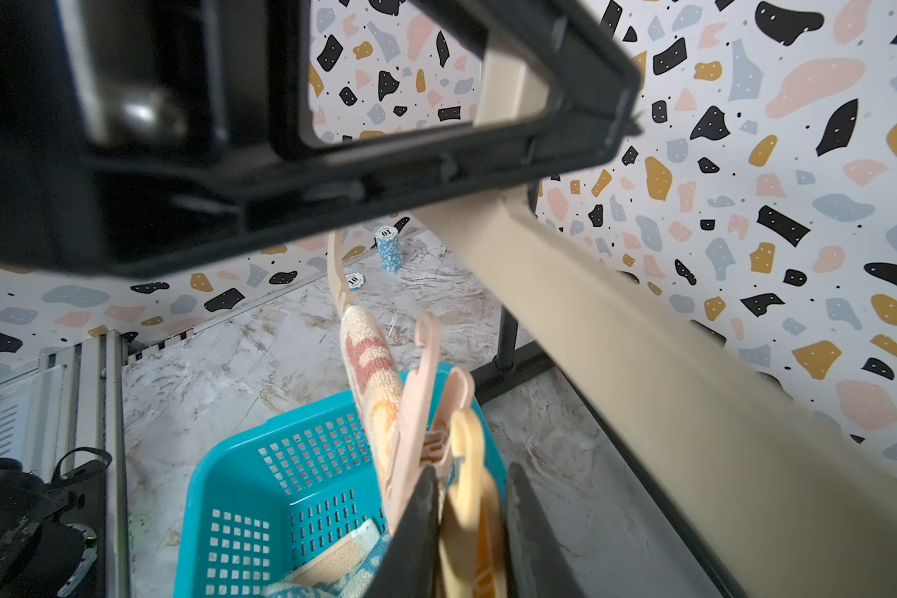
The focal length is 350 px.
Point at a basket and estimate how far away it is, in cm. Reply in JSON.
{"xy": [282, 491], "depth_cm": 37.4}
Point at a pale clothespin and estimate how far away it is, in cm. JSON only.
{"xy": [471, 530], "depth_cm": 6.9}
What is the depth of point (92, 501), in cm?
37.5
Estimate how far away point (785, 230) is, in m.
0.417
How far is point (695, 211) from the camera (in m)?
0.490
